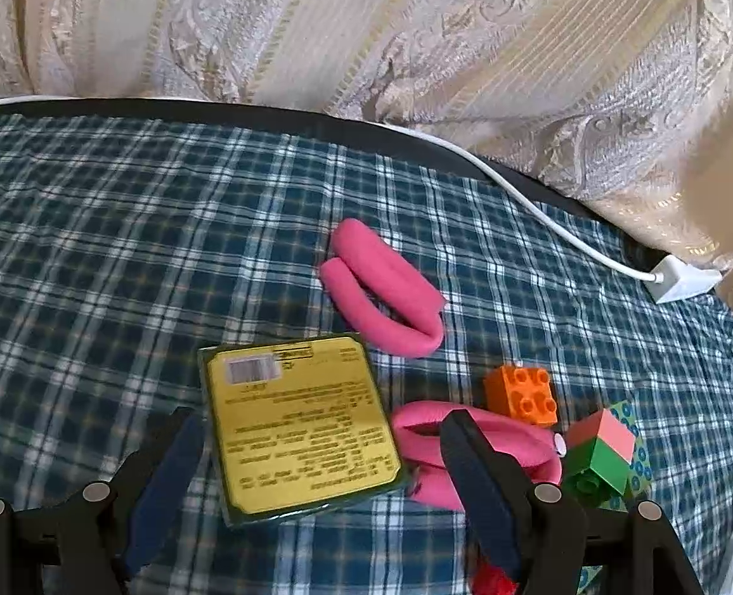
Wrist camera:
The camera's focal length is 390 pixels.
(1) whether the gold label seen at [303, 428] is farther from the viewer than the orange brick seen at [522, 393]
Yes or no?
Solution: No
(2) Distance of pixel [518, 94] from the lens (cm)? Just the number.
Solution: 25.6
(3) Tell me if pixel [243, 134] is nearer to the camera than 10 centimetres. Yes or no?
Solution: No
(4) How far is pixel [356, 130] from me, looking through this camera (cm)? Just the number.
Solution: 30.8
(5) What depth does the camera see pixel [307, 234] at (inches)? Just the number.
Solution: 8.8
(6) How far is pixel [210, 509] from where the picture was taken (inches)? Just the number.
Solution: 4.9
